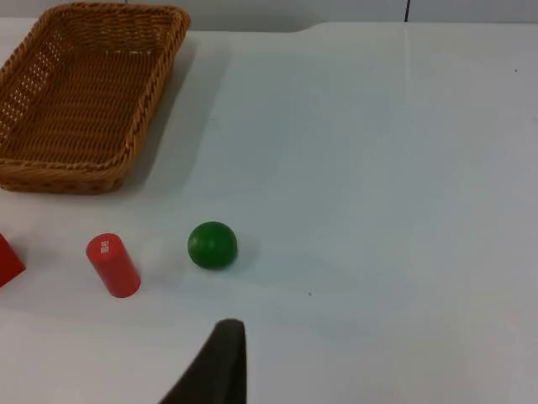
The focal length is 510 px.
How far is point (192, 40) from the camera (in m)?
0.710
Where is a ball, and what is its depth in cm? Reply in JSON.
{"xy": [211, 246], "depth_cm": 43.9}
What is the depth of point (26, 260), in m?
0.486
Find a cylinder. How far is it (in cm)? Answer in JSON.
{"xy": [113, 265], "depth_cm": 41.5}
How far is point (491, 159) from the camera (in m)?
0.533
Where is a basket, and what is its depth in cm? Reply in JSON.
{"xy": [84, 93], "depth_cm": 63.0}
